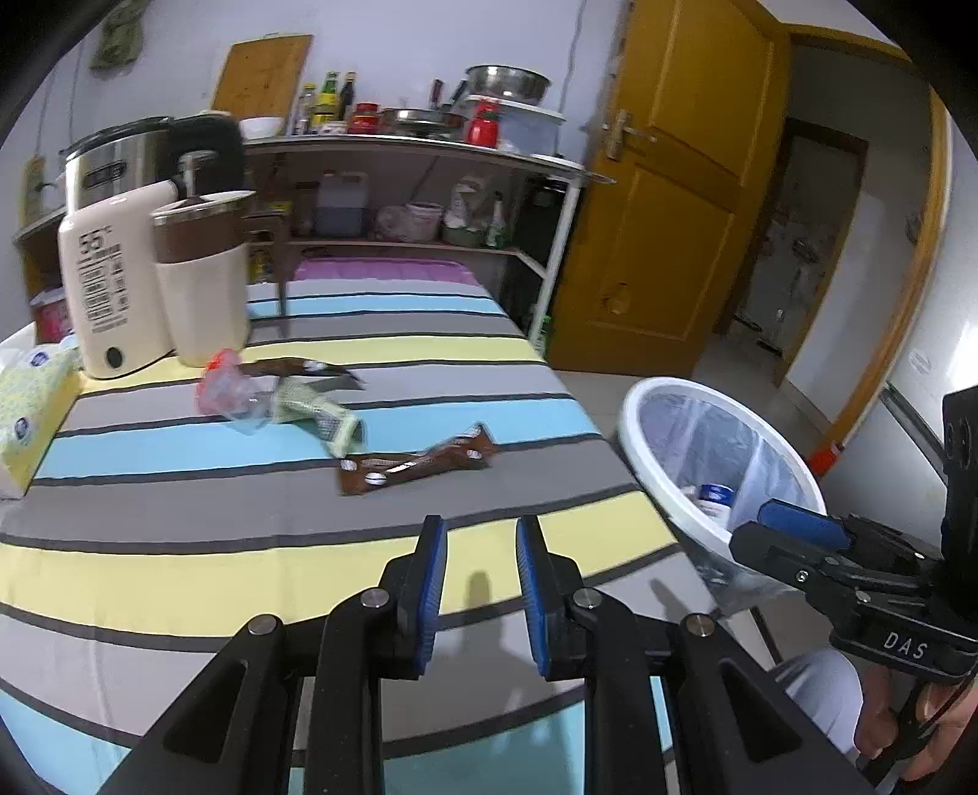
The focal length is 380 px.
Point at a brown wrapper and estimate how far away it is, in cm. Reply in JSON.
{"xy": [365, 473], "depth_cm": 19.6}
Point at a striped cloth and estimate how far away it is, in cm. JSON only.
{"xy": [205, 559], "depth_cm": 13.9}
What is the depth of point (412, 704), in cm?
11.7
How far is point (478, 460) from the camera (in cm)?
22.6
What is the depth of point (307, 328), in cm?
32.1
